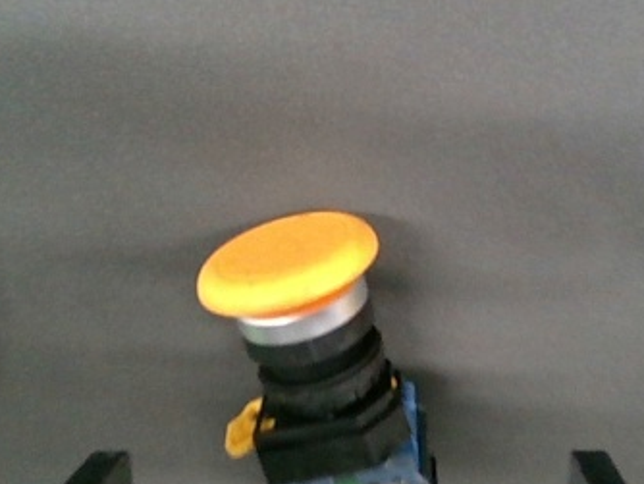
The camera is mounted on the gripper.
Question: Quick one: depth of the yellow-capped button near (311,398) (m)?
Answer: around 0.163 meters

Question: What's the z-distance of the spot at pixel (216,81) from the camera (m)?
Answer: around 0.168 meters

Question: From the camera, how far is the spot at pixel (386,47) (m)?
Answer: around 0.161 meters

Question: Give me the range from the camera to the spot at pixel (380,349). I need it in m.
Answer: around 0.167 meters

